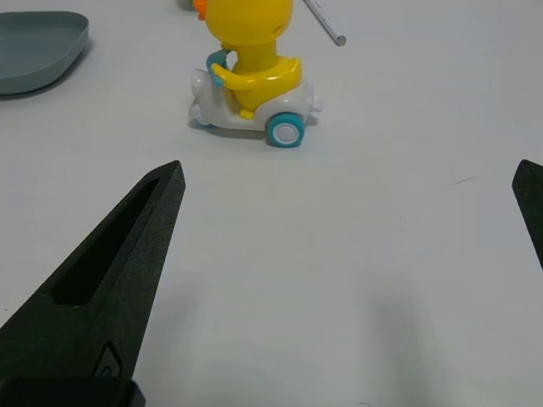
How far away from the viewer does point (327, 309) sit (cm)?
Around 20.7 centimeters.

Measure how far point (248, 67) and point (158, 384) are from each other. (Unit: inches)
Close to 7.3 inches.

